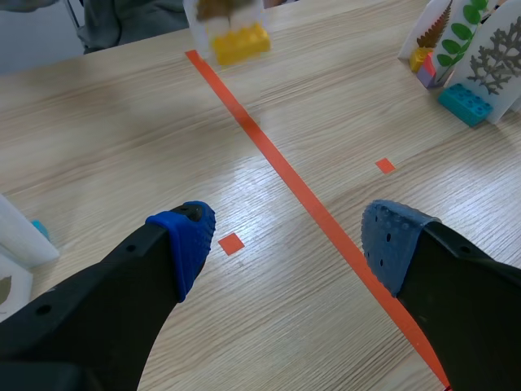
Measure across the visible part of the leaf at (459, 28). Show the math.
True size ≈ 2.9 cm
Opposite edges: (454, 23), (469, 38)
Size in the image = √((469 − 454)² + (38 − 23)²) = 21 px
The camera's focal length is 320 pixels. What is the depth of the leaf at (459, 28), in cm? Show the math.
Distance = focal length × true size / size in the image = 320 × 2.9 / 21 = 44.2 cm
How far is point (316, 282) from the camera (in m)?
0.315
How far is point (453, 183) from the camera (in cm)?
39.6
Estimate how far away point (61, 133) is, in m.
0.397
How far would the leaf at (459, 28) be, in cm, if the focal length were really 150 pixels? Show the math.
Distance = focal length × true size / size in the image = 150 × 2.9 / 21 = 20.7 cm
